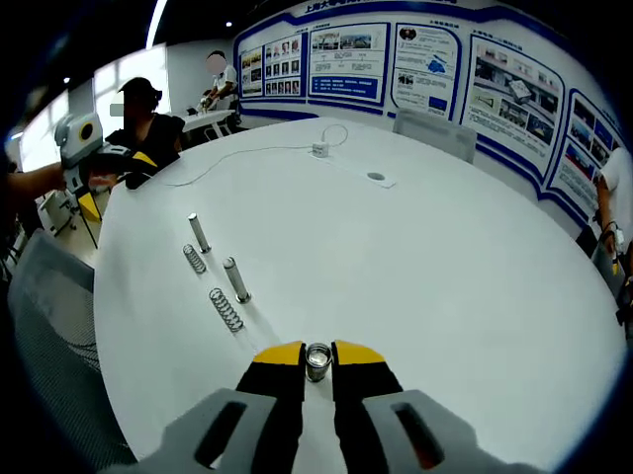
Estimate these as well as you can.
Distance of pixel <413, 379> from the lens? Report lengths in mm. Approximately 146 millimetres.
Measure the straight-line distance from pixel <468, 223> to pixel <413, 379>. Report lengths in mm. About 321 millimetres apart.
Camera distance of pixel <468, 223>? Report lengths in mm. Depth: 332 millimetres.
